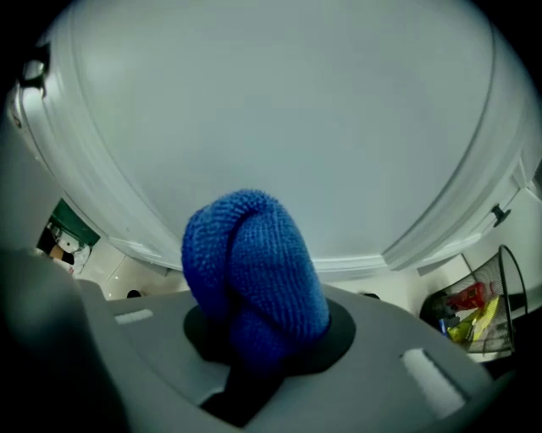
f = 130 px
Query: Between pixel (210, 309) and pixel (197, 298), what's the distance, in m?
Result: That's roughly 0.009 m.
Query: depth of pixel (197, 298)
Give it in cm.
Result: Approximately 4.7 cm.
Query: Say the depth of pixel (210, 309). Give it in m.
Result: It's about 0.048 m away.
